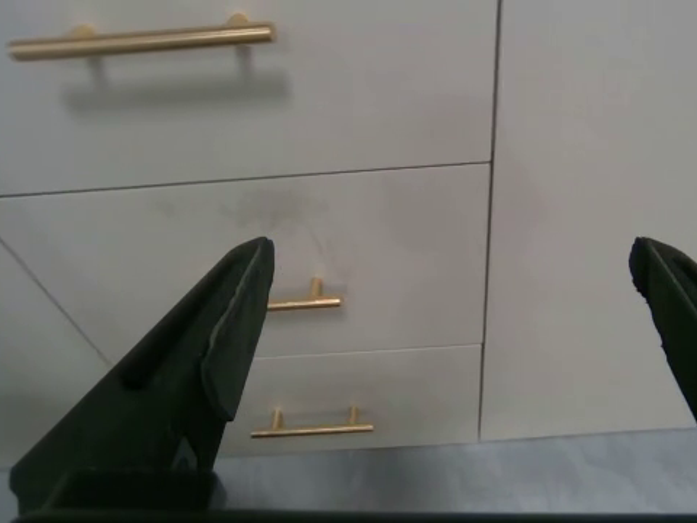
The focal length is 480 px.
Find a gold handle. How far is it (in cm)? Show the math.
Pixel: (82, 44)
Edges: (9, 46), (273, 26)
Apparent size = sqrt((273 - 9)^2 + (46 - 26)^2) = 265 px
True size: about 13.8 cm
Depth = focal length * true size / apparent size = 480 * 13.8 / 265 = 25.0 cm
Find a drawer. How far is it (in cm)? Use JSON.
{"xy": [359, 95], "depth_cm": 30.5}
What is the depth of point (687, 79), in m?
0.31
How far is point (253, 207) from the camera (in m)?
0.36
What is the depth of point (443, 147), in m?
0.34
